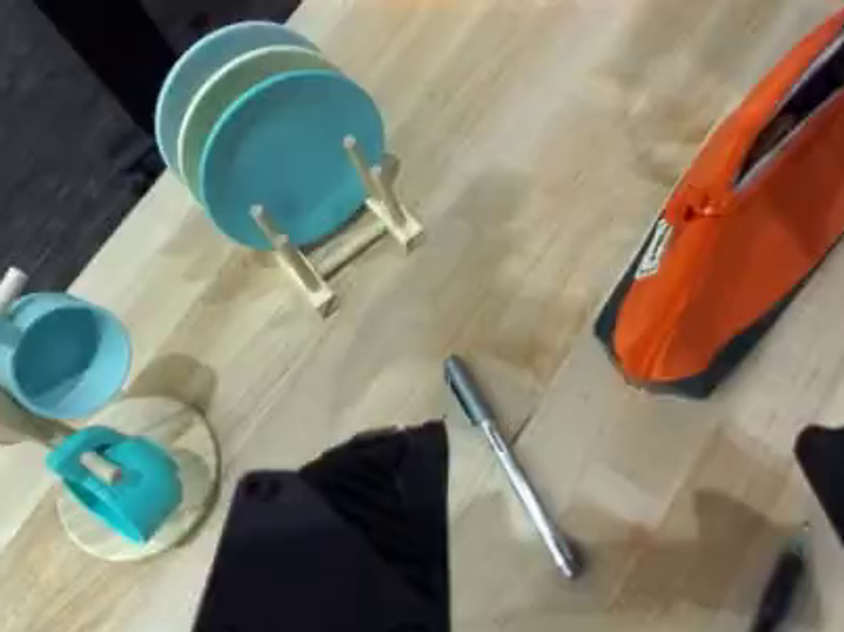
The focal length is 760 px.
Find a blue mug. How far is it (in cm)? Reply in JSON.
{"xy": [59, 342], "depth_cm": 36.0}
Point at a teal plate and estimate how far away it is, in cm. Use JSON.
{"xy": [277, 166], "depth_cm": 43.4}
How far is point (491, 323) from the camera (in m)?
0.46
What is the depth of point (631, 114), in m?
0.49
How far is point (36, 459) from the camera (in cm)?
47.7
